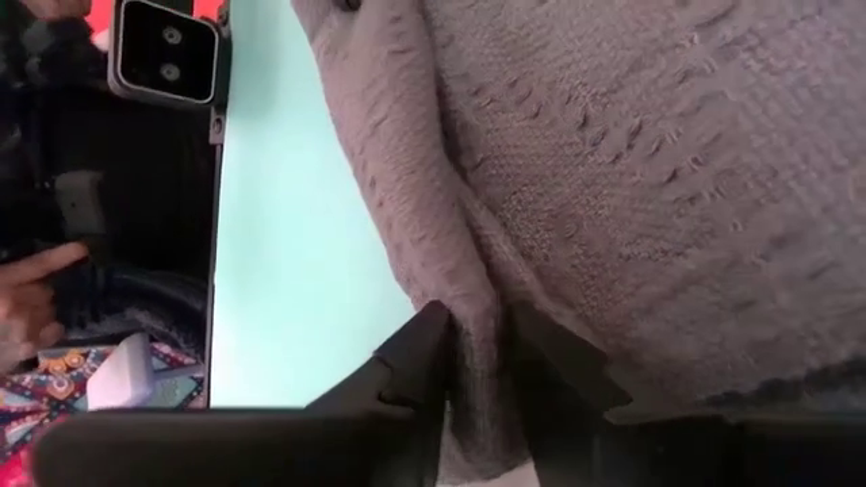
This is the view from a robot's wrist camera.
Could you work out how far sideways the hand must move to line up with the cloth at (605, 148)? 2.9 centimetres to the right or so.
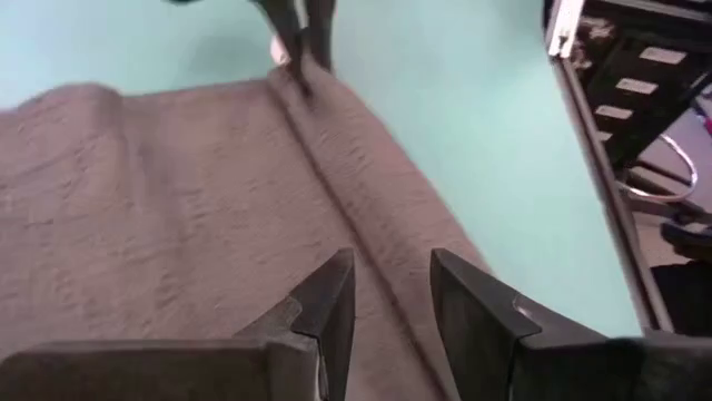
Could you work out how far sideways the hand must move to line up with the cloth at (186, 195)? 10.7 centimetres to the left or so.
